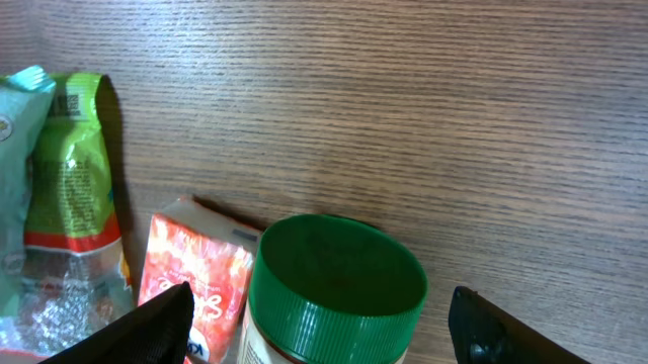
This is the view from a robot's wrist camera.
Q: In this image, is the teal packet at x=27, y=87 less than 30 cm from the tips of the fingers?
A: Yes.
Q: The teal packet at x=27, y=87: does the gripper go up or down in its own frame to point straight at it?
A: Up.
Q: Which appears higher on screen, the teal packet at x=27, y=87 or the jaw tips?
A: The teal packet at x=27, y=87.
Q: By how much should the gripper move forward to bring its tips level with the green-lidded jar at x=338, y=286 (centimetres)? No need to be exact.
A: Roughly 1 cm.
